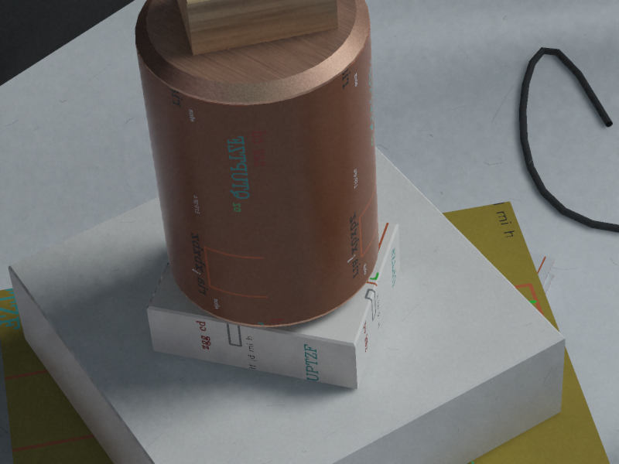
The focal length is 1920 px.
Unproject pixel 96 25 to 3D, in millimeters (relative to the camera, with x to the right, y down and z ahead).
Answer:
(-101, -98, 916)

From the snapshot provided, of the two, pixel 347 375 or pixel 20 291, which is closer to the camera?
pixel 347 375

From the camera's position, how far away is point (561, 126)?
2.786ft

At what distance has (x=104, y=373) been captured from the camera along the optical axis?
0.678 metres

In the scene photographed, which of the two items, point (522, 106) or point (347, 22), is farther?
point (522, 106)

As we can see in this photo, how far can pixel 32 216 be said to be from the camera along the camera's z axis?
0.828m

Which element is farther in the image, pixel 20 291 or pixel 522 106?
pixel 522 106

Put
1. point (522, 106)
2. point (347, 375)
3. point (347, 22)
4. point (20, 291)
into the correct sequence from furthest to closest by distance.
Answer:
point (522, 106) → point (20, 291) → point (347, 375) → point (347, 22)

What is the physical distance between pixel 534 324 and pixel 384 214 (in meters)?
0.078

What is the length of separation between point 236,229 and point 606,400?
0.195 m

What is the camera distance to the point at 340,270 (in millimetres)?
644

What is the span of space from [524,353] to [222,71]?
16.4 cm

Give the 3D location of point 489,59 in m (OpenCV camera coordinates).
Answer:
(0.083, -0.079, 0.884)

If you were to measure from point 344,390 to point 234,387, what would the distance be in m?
0.039

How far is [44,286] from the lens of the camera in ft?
2.326

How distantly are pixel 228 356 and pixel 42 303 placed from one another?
0.077 m

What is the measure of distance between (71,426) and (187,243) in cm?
11.5

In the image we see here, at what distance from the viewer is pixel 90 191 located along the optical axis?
83.6cm

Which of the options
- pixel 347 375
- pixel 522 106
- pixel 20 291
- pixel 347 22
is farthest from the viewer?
pixel 522 106

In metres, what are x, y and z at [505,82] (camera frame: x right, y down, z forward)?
(0.089, -0.068, 0.872)

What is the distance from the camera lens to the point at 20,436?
71.5cm

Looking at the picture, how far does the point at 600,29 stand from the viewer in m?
0.894

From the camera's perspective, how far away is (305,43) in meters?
0.590
